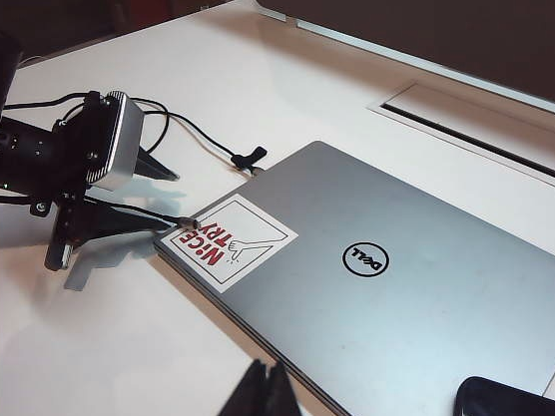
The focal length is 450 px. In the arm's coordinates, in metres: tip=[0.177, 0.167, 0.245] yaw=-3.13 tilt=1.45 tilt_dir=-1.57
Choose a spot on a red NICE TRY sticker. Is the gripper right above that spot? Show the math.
Red NICE TRY sticker: at (227, 240)
Going straight down, the gripper lands: below the image
Offset right in the image ~ -0.067 m
Offset up in the image ~ 0.251 m
Image right, in the arm's axes = (cos(yaw), sin(yaw)) = (cos(-3.13), sin(-3.13)) = (-1.000, -0.012)
Image up, in the arm's axes = (-sin(yaw), cos(yaw)) = (0.012, -1.000)
Move = offset right * image right + offset up * image up = -0.067 * (-1.000, -0.012) + 0.251 * (0.012, -1.000) = (0.070, -0.250) m
New position = tip + move = (0.177, 0.167) + (0.070, -0.250) = (0.247, -0.083) m
Distance to move = sqrt(0.070**2 + (-0.250)**2) = 0.260 m
Lined up (within 0.02 m)? 0.260 >= 0.02, so no
